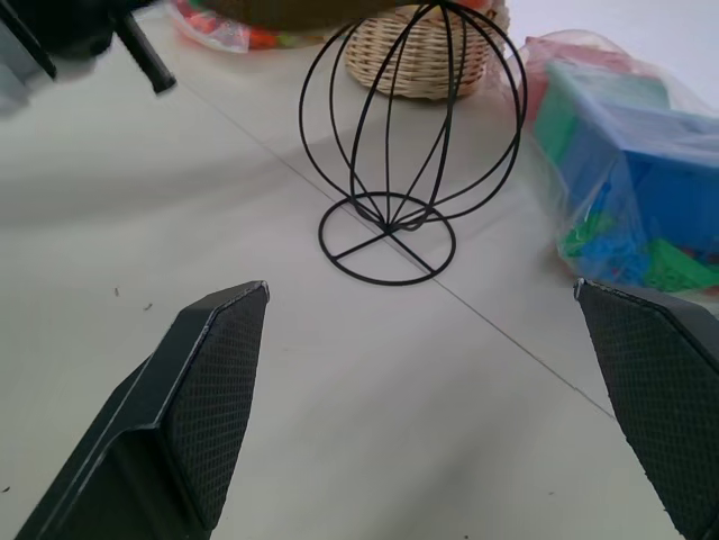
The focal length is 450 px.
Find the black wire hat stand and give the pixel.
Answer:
(410, 125)

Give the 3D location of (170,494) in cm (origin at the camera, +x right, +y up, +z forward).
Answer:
(-2.6, -3.2, 6.3)

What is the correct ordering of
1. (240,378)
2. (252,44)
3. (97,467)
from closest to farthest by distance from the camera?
1. (97,467)
2. (240,378)
3. (252,44)

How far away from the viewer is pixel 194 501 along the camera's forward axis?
0.216 feet

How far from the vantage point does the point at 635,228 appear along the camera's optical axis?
1.084ft

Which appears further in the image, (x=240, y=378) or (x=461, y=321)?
(x=461, y=321)

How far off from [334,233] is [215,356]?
0.315 m

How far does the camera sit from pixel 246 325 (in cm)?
8.8

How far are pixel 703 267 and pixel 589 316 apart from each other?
0.332 metres

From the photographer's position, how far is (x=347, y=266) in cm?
36.2

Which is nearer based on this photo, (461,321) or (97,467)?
(97,467)

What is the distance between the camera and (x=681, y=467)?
0.069 metres

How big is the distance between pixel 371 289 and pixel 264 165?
182mm

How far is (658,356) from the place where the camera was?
74 mm

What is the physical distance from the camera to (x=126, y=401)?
61 millimetres

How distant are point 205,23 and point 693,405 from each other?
676 millimetres

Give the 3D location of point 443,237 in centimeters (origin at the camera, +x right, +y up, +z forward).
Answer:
(7.8, 2.7, 38.7)

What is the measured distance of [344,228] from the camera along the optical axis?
0.389 m
